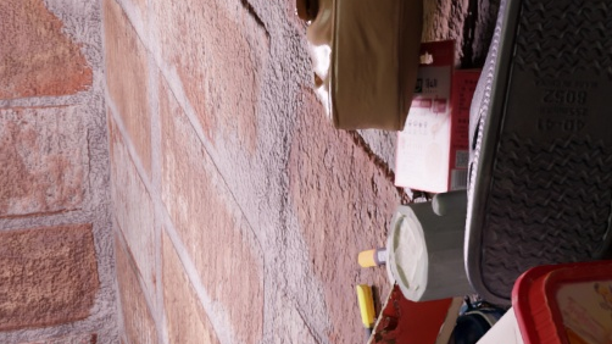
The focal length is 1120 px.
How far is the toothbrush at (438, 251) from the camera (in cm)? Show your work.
Edges: (432, 196), (439, 298)
True span across the view ~ 9.6 cm
Span in pixels = sqrt((439 - 432)**2 + (298 - 196)**2) = 102 px
Distance = focal length * true span / span in pixels = 1120 * 9.6 / 102 = 105.4 cm
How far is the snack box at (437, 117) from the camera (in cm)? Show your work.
Edges: (447, 40), (428, 193)
True span across the view ~ 13.3 cm
Span in pixels = sqrt((447 - 428)**2 + (193 - 40)**2) = 154 px
Distance = focal length * true span / span in pixels = 1120 * 13.3 / 154 = 96.7 cm
